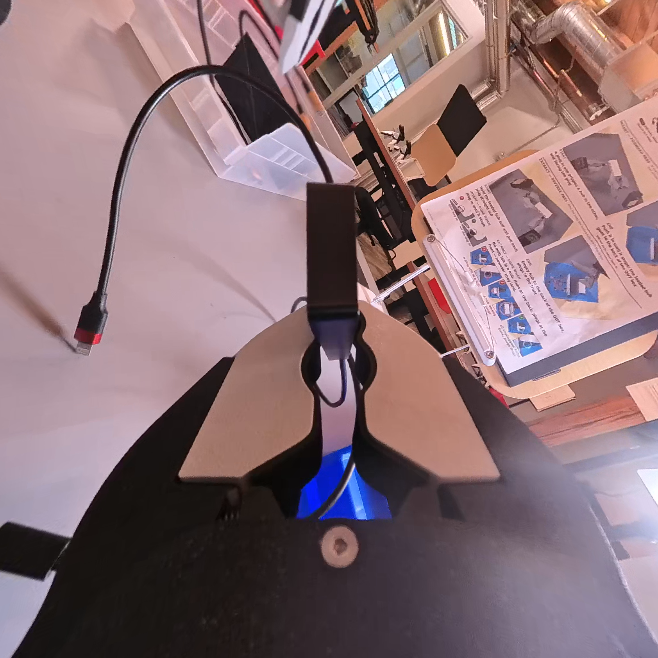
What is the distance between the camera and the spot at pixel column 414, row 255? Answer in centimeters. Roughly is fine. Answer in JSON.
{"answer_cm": 431}

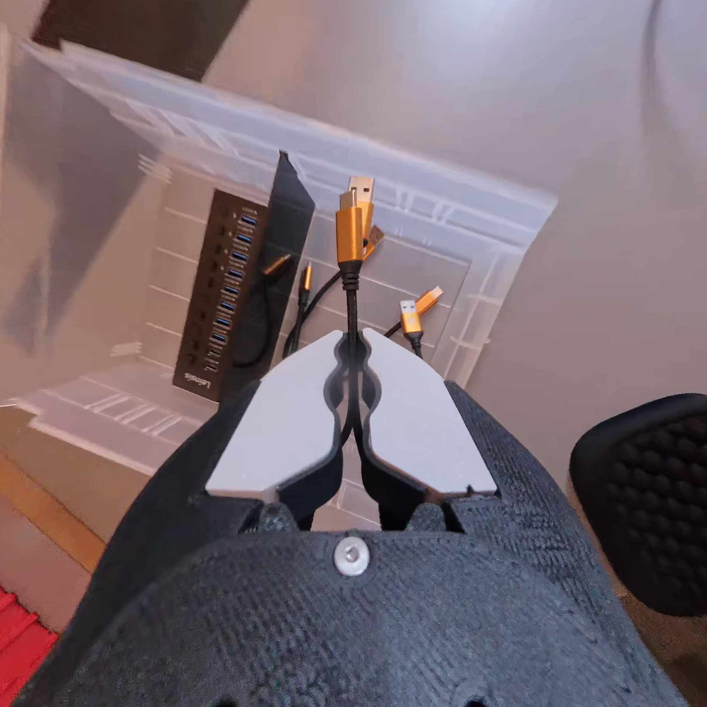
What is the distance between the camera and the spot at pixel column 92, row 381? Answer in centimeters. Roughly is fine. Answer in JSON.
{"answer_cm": 24}

